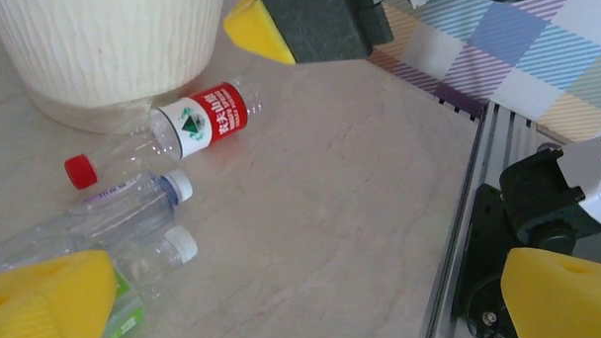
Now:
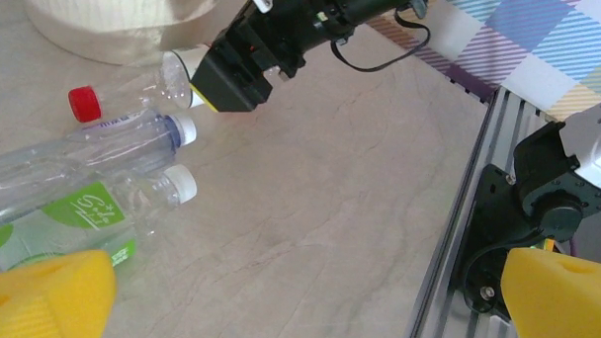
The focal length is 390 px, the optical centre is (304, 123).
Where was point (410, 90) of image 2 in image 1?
[400, 116]
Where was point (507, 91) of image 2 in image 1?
[496, 105]
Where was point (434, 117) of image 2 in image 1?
[425, 141]
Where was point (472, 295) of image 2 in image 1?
[475, 322]
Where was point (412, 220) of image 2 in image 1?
[411, 251]
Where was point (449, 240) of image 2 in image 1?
[448, 267]
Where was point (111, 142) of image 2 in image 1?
[112, 212]
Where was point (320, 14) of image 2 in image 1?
moved
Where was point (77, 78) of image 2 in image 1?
[74, 148]
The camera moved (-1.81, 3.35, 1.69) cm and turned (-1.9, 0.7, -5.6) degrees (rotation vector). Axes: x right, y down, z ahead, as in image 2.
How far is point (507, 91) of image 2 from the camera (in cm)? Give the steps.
In image 1: (496, 105)
Lens distortion: small
Corrected for the turn = (496, 105) rotated by (1.9, -0.7, 5.6) degrees = (492, 111)
Shift in y = 111 - 91 = 20 px
Pixels from centre = 111 - 123 = -12 px
Depth = (focal length × move down - pixels from centre × move ahead) / shift = (390 × 3.35 - (-12) × 1.69) / 20 = (1306.5 - (-20.28)) / 20 = 1326.78 / 20 = 66.3 cm
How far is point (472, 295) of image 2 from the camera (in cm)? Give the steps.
In image 1: (475, 322)
Lens distortion: small
Corrected for the turn = (475, 322) rotated by (1.9, -0.7, 5.6) degrees = (447, 320)
Shift in x = 447 - 472 = -25 px
Pixels from centre = 447 - 304 = 143 px
Depth = (focal length × move right - pixels from centre × move ahead) / shift = (390 × (-1.81) - 143 × 1.69) / (-25) = (-705.9 - 241.67) / (-25) = -947.57 / (-25) = 37.9 cm
